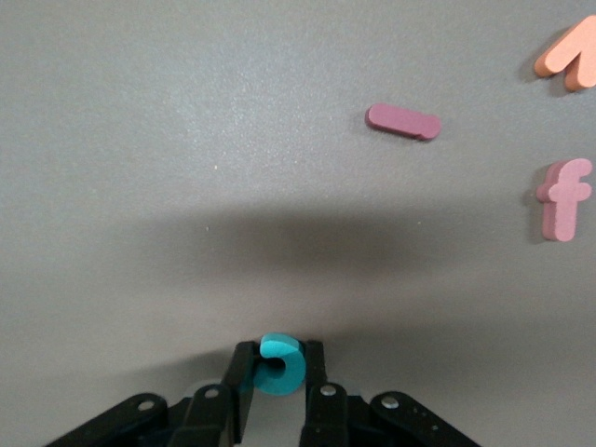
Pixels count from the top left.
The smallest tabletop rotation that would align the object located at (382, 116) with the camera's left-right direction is 12 deg.
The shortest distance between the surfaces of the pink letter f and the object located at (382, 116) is 5 centimeters.
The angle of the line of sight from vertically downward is 7 deg.
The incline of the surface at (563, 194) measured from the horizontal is 1 deg.
